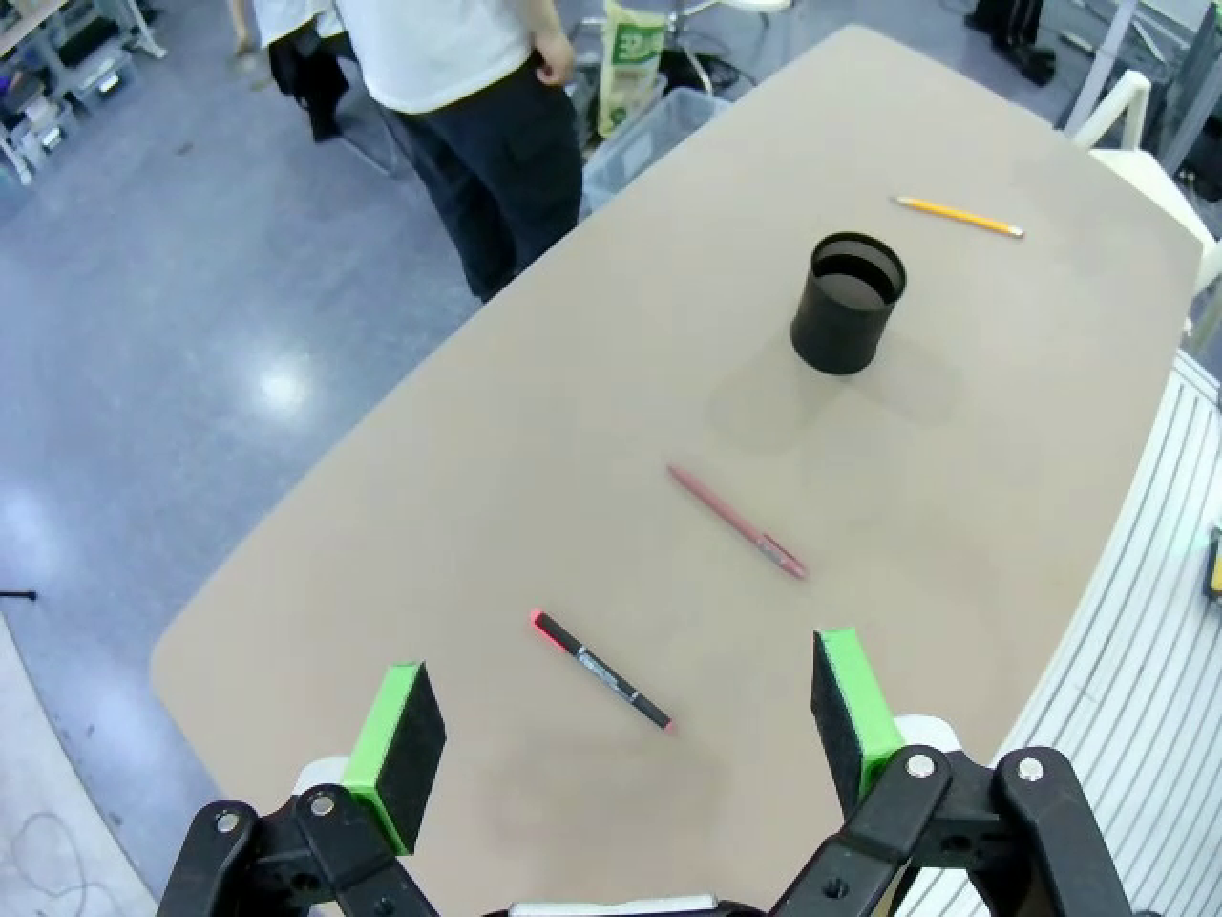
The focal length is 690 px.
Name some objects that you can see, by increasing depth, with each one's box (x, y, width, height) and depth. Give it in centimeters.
- black marker: [531, 609, 143, 123], 51.6 cm
- pink pen: [666, 464, 142, 115], 53.8 cm
- black pencil cup: [790, 233, 117, 141], 55.6 cm
- white chair: [1071, 71, 151, 284], 90.4 cm
- green and white bag: [598, 0, 68, 138], 167.6 cm
- clear plastic bin: [584, 88, 147, 124], 186.3 cm
- clear plastic bin: [73, 44, 64, 69], 243.6 cm

